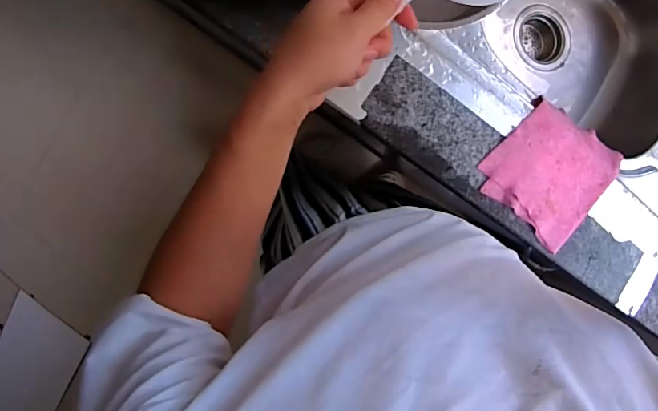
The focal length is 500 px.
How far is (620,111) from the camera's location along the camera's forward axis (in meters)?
0.70

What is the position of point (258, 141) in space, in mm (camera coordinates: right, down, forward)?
(-46, -41, 319)

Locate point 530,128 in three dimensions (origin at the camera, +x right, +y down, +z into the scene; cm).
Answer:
(22.7, -8.4, 52.0)

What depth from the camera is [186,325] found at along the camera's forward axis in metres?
0.32

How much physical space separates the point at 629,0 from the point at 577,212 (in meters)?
0.43

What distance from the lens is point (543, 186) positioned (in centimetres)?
53.3

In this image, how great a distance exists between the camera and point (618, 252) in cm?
56.7

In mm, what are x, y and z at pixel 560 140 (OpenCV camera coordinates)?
(268, -70, 525)

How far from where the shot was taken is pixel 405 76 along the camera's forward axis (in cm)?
49.9

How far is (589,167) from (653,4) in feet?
1.23

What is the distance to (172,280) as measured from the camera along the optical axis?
1.087ft

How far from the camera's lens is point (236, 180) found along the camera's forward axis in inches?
12.75

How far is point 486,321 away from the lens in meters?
0.27

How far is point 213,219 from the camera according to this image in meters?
0.32

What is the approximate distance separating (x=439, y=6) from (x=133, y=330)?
1.324ft
